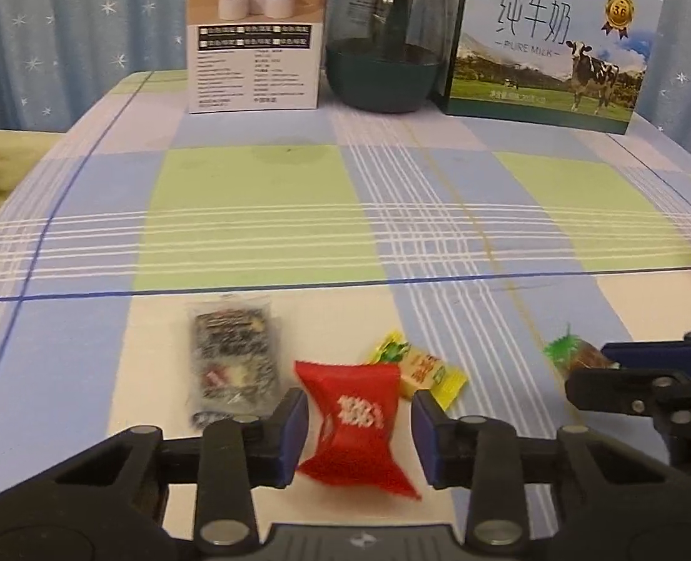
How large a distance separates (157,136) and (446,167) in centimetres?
26.4

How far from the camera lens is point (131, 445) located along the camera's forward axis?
0.086m

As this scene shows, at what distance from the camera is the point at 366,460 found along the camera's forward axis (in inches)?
6.46

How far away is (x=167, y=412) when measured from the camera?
0.647 feet

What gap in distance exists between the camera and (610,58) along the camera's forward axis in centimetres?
46.1

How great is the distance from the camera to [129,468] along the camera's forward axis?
0.076 meters

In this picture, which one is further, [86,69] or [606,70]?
[86,69]

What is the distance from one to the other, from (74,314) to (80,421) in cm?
7.2

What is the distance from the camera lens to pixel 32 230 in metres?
0.281

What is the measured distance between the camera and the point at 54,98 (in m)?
0.875

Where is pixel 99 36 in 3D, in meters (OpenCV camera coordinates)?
(-0.493, -0.484, 0.745)

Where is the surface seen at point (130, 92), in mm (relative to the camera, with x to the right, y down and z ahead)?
(-261, -227, 491)

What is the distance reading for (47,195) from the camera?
314mm

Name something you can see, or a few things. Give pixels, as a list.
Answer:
- dark green glass-domed appliance (389, 53)

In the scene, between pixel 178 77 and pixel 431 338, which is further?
pixel 178 77

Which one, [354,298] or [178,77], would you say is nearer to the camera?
[354,298]

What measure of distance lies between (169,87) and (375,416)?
1.604ft

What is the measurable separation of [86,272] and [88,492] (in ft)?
0.756
